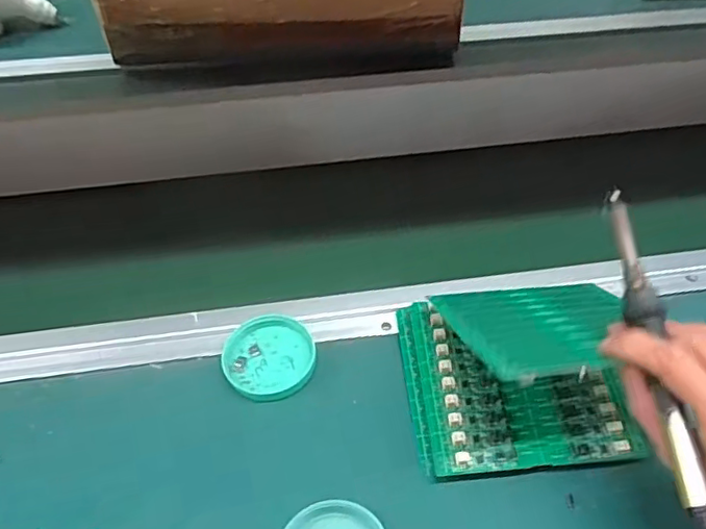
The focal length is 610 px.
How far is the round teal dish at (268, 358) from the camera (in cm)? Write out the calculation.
Edges: (220, 358), (316, 358)
Actual size: about 7.1 cm
Size in pixels = 316 - 220 = 96 px
Distance = focal length * actual size / size in pixels = 610 * 7.1 / 96 = 45.1 cm
